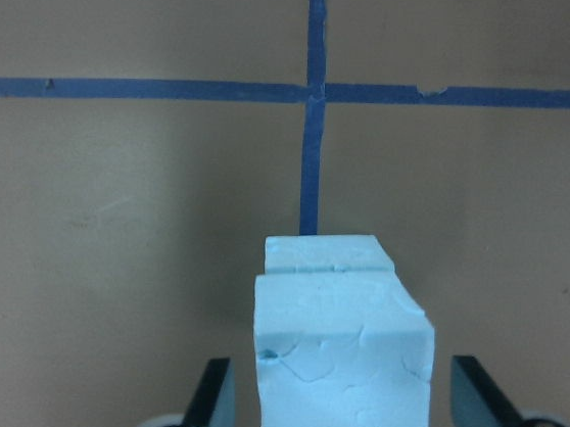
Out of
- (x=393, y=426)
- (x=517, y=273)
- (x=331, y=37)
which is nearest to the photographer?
(x=393, y=426)

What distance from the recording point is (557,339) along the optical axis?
1.007ft

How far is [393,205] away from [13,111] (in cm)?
23.4

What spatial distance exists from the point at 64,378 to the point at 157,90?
19.2 centimetres

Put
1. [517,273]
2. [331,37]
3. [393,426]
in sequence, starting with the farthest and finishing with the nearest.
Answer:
[517,273], [331,37], [393,426]

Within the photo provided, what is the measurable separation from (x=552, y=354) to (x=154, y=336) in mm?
260

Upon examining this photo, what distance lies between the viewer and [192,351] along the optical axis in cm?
30.7

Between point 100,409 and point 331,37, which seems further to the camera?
point 100,409

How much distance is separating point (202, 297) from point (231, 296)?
0.71 inches

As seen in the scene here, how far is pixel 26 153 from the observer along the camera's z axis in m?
0.288

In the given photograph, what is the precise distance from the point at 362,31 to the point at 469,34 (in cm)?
6.4

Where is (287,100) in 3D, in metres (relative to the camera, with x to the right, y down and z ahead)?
(0.002, -0.068, 0.283)

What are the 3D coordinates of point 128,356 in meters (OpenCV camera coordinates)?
(-0.100, 0.091, 0.307)

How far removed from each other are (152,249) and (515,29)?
0.257 metres

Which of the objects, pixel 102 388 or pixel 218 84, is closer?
pixel 218 84

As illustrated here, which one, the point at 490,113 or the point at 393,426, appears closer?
the point at 393,426

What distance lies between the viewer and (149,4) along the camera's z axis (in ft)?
0.904

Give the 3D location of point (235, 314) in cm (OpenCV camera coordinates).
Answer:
(-3.1, 6.4, 30.3)

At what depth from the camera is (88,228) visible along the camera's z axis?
0.967 feet

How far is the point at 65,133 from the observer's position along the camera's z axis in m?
0.286

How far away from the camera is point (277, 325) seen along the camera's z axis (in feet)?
0.645

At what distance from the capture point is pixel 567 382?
31.2 centimetres

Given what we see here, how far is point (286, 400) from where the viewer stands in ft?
0.636
